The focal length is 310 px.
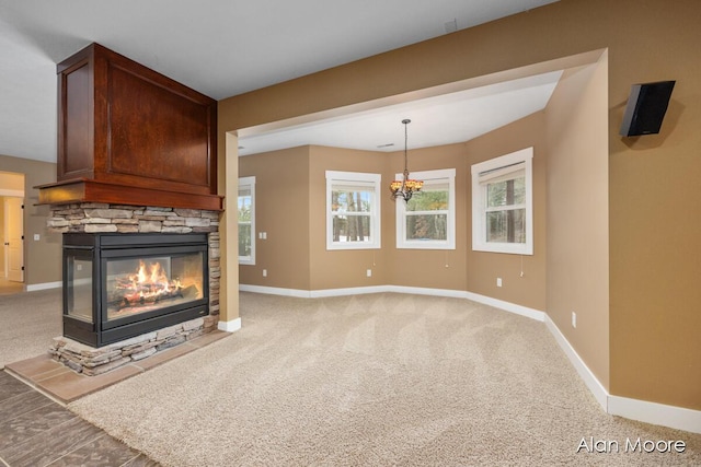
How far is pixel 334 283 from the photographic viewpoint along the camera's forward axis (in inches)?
222

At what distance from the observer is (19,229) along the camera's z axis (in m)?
7.19

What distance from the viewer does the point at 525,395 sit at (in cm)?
225

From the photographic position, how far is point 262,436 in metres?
1.80

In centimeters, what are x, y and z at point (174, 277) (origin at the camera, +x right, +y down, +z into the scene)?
(-189, 47, 334)

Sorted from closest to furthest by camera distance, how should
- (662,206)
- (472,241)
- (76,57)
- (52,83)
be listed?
(662,206) → (76,57) → (52,83) → (472,241)

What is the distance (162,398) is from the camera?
2.21 meters

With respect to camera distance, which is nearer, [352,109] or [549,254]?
[352,109]

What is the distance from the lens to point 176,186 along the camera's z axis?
10.5 feet

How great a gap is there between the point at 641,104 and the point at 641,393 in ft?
5.72

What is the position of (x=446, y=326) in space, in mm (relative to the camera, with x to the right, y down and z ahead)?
(1186, 1152, 3842)

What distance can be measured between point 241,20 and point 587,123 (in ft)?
8.92

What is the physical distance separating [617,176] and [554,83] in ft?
5.88

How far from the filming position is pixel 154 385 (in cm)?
240

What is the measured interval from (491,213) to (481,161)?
0.85 meters

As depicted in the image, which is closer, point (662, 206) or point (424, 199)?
point (662, 206)

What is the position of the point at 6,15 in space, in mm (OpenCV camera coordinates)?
(-2408, -1523, 2170)

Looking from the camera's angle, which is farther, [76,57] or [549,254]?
[549,254]

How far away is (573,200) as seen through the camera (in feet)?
9.12

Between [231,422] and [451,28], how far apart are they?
3.13m

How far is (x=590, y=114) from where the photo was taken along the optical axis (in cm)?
232

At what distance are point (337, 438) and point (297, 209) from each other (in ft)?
13.8

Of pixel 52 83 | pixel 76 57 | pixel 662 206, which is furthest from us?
pixel 52 83
